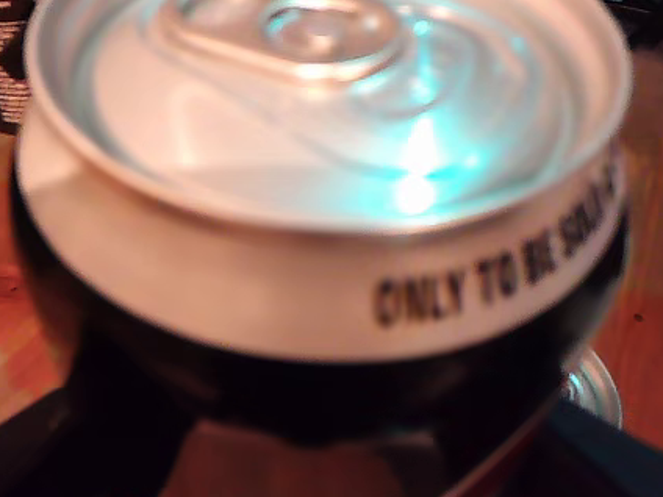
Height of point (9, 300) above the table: 0.0 centimetres.
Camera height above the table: 25.3 centimetres.
